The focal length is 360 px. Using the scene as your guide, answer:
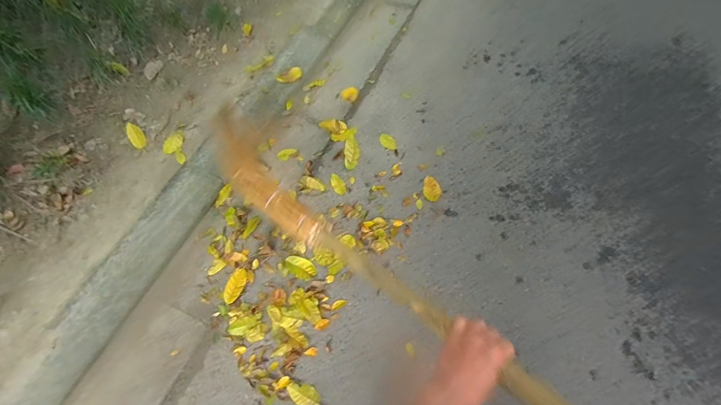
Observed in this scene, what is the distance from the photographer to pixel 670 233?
4.355ft

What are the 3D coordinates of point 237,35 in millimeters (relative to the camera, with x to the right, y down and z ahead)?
(-636, -863, 1855)

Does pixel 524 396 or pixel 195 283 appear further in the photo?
pixel 195 283

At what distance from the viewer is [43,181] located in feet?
4.578

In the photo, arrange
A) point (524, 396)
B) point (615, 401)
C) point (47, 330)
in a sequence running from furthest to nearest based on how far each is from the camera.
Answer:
point (47, 330) > point (615, 401) > point (524, 396)

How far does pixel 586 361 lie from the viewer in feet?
3.719

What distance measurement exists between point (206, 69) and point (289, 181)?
0.752 meters

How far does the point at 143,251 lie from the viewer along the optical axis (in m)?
1.314

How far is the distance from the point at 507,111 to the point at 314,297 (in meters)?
1.173

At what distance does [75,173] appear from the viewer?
1.441 meters

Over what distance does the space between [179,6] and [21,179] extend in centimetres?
107.0

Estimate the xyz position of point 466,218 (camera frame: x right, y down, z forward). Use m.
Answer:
(0.409, 0.062, 1.397)

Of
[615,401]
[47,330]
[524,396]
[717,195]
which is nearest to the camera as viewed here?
[524,396]

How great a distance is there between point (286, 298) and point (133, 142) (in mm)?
997

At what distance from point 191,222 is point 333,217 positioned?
0.574 meters

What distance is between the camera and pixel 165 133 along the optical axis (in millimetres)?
1582

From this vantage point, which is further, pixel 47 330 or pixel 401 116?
pixel 401 116

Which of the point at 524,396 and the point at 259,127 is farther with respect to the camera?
the point at 259,127

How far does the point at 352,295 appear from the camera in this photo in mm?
1260

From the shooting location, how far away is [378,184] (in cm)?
149.0

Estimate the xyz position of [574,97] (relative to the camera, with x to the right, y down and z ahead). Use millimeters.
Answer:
(977, -482, 1675)

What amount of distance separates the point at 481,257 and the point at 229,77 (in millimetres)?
1433

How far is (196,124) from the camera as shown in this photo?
64.17 inches
